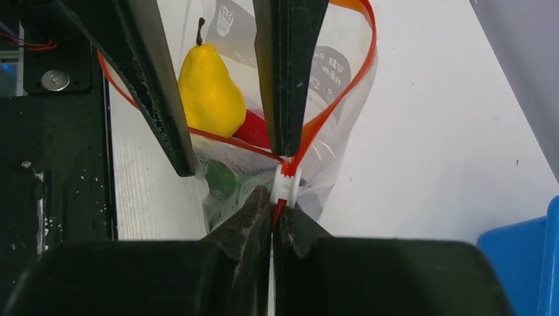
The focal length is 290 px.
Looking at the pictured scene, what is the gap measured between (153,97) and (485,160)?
21.52 inches

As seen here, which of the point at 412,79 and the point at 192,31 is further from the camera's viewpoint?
the point at 412,79

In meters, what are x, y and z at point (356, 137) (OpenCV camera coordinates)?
(0.118, -0.029, 0.425)

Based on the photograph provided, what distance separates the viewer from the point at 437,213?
41.6cm

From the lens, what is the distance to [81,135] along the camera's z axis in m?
0.336

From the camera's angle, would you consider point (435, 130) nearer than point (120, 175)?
No

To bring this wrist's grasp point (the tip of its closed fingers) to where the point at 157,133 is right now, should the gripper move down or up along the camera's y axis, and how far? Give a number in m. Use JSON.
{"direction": "up", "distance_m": 0.025}

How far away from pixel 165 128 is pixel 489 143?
564 mm

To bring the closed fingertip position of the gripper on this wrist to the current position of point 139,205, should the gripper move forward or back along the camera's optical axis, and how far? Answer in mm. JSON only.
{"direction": "forward", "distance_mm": 179}

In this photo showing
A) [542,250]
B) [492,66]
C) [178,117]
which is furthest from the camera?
[492,66]

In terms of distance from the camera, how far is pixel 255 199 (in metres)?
0.117

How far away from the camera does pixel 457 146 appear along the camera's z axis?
0.466 metres

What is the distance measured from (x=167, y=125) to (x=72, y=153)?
316 mm

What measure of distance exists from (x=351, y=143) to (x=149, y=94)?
1.218 ft

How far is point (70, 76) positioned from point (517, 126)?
0.716m

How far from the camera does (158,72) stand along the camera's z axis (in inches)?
3.15

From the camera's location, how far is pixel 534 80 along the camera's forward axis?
0.542m

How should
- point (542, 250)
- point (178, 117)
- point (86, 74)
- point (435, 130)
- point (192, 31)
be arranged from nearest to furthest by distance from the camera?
1. point (178, 117)
2. point (542, 250)
3. point (86, 74)
4. point (192, 31)
5. point (435, 130)

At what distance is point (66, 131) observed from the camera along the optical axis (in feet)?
1.092

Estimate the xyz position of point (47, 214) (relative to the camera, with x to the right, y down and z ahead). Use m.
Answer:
(-0.248, 0.062, 0.303)

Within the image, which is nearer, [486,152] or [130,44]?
[130,44]

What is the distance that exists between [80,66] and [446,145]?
1.785 ft

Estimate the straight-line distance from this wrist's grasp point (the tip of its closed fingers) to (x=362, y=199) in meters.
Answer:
0.278

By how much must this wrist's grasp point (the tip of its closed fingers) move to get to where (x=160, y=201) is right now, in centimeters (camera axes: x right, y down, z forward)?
(-13.5, 3.5, 18.6)

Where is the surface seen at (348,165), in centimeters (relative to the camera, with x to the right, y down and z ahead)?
(10.2, 1.3, 40.7)

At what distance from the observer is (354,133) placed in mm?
427

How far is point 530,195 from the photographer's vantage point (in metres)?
0.469
